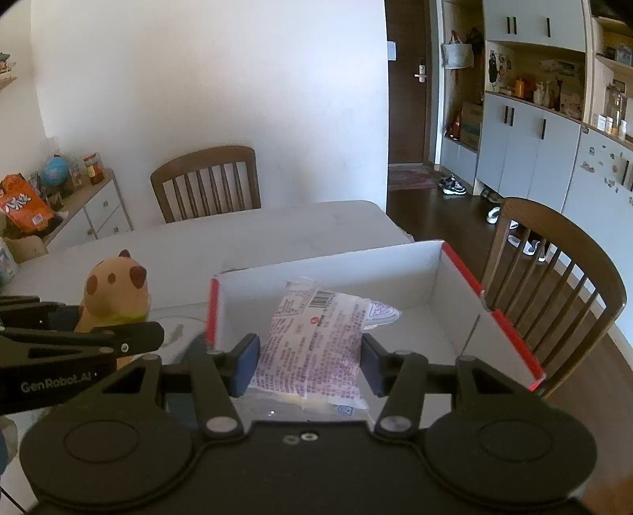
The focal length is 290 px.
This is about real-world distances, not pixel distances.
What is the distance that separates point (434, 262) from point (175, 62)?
1201 mm

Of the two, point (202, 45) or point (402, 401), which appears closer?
point (402, 401)

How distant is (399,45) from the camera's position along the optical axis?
2109 millimetres

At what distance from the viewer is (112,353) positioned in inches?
4.30

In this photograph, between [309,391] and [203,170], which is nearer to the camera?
[309,391]

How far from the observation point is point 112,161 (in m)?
1.07

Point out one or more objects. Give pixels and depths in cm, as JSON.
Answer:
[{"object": "box", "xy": [395, 261], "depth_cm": 34.0}]

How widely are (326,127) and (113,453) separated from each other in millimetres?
1299

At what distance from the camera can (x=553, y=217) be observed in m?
0.54

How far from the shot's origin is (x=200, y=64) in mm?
907

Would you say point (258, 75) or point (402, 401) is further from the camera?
point (258, 75)

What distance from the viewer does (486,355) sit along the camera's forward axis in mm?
262

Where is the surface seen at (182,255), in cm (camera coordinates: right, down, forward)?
(-25.4, -3.1, 55.1)

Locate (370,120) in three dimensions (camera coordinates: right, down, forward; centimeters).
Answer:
(27.0, -66.0, 115.9)

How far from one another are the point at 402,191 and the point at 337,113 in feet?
4.95

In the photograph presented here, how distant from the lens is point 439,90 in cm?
227.4

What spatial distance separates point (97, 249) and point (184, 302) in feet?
1.27

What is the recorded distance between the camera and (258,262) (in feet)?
1.68
